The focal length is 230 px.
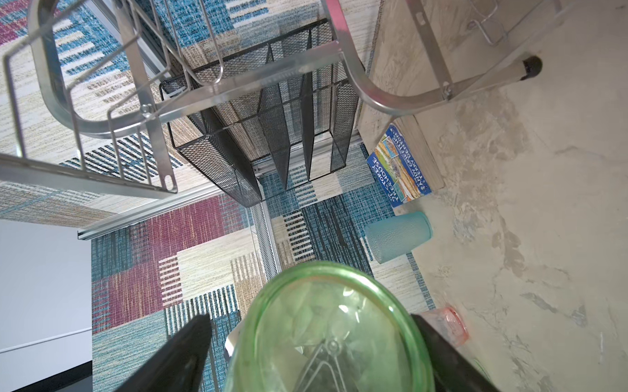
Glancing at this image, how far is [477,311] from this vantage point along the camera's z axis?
41.1 centimetres

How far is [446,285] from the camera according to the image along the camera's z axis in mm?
486

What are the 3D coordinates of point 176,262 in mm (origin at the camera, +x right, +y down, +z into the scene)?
(-427, 191, 709)

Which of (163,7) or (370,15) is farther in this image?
(370,15)

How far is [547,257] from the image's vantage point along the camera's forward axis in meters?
0.25

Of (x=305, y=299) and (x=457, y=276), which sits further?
(x=457, y=276)

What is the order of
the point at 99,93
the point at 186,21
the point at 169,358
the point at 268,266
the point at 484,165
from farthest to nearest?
the point at 268,266 → the point at 99,93 → the point at 186,21 → the point at 484,165 → the point at 169,358

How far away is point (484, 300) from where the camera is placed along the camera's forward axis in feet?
1.25

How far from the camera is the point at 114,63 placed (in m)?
0.34

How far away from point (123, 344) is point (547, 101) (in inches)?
38.82

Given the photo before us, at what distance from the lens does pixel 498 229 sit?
0.30 meters

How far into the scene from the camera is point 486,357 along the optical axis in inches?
16.90

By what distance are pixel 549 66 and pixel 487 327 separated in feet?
1.23

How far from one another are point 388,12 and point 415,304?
64.5 cm

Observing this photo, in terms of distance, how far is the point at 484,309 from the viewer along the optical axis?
38.7 centimetres

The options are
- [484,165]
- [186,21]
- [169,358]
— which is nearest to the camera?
[169,358]

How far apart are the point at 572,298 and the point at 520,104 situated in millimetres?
189

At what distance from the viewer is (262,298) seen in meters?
0.08

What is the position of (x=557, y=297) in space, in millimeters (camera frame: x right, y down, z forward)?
(259, 102, 256)

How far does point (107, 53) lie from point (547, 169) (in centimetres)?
55.9

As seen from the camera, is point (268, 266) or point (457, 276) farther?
point (268, 266)

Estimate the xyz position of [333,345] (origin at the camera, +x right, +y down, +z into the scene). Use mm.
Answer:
(7, 48, 81)

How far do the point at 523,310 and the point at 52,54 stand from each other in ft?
1.89
